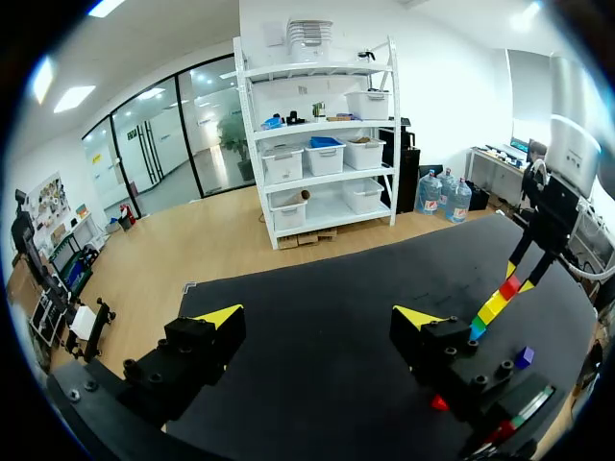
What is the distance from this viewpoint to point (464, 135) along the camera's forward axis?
5.951 ft

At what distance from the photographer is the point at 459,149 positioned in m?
1.917

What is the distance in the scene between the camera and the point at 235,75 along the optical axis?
1893 millimetres

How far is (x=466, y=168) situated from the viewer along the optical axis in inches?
81.88

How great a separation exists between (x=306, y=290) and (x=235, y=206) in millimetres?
2321

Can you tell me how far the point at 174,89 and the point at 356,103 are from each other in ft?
8.467

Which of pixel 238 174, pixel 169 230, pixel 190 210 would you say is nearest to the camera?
pixel 169 230

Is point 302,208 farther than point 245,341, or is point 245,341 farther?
point 302,208

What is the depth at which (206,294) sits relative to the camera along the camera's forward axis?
41.6 centimetres

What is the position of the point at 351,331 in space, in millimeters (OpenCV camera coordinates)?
(62, 174, 330)

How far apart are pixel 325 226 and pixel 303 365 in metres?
1.430

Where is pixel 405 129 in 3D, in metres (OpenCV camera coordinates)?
(0.916, -1.085, 1.732)

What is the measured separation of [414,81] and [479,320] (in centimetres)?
223.0

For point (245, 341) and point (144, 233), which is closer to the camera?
point (245, 341)

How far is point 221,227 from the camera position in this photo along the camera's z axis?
6.750 ft

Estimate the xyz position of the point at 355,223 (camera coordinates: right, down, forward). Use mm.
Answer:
(363, -108, 1901)

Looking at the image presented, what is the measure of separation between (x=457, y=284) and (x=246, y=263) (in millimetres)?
1498

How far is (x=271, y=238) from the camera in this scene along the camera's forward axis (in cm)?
165.3

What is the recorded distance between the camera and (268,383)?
255 mm

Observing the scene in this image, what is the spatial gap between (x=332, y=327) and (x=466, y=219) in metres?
2.166

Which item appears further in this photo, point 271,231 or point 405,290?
point 271,231

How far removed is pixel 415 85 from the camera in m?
1.482

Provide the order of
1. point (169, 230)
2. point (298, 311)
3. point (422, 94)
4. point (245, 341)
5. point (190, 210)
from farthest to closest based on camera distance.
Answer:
point (190, 210) → point (169, 230) → point (422, 94) → point (298, 311) → point (245, 341)
